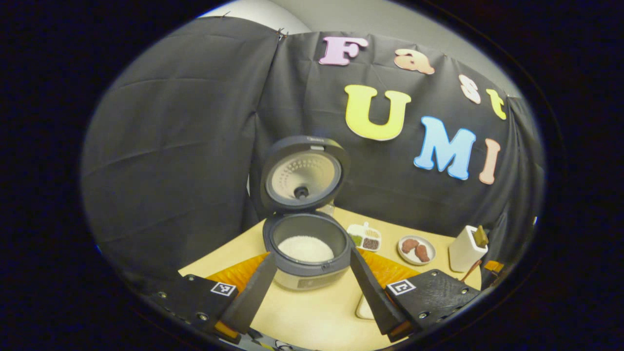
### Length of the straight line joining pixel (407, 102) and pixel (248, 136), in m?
0.991m or so.

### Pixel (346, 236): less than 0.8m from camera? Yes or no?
yes

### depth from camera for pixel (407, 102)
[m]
Close to 0.634m.

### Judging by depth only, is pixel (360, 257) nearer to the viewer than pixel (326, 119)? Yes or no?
yes

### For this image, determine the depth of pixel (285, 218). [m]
Pixel (285, 218) sits about 0.470m away.

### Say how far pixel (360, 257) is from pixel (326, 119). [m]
About 0.851m.

